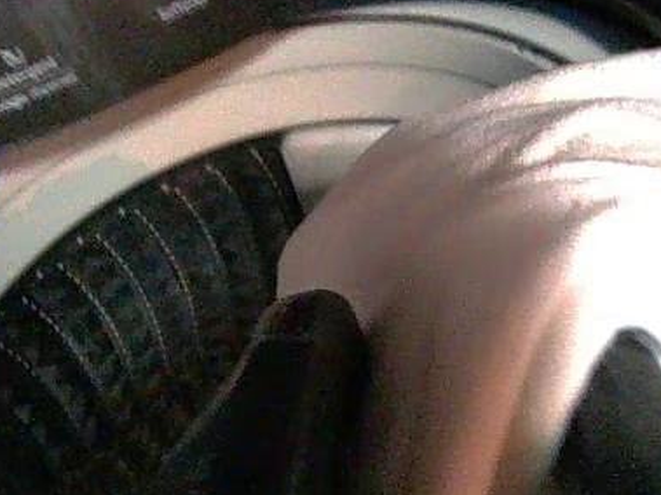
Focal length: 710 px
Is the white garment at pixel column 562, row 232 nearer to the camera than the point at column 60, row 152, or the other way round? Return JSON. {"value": "white garment at pixel column 562, row 232"}
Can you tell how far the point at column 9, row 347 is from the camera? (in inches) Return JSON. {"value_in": 19.1}
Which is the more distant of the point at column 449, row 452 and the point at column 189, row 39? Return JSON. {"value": "point at column 189, row 39"}
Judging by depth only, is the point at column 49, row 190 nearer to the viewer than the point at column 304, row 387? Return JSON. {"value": false}
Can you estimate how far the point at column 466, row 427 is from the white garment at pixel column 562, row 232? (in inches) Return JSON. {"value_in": 0.9}
